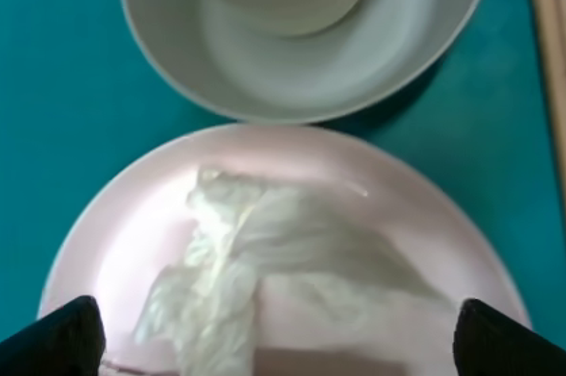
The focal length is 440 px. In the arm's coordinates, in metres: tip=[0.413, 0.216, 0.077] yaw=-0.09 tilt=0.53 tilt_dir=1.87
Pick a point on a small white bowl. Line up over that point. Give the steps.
Small white bowl: pixel (263, 77)
Spot straight below the gripper: (318, 265)
Error right in the picture ≈ -0.025 m
Error up in the picture ≈ 0.075 m
Picture right, in the arm's axes = (cos(yaw), sin(yaw)) = (cos(-0.09), sin(-0.09)) = (0.996, -0.090)
Picture up, in the arm's axes = (-sin(yaw), cos(yaw)) = (0.090, 0.996)
Move = error right × picture right + error up × picture up = -0.025 × (0.996, -0.090) + 0.075 × (0.090, 0.996) = (-0.018, 0.077) m
Goal = tip + move = (0.413, 0.216) + (-0.018, 0.077) = (0.395, 0.293) m
Distance to move = √((-0.018)² + 0.077²) = 0.079 m
Lined up before moving (within 0.02 m)? 0.079 ≥ 0.02, so no
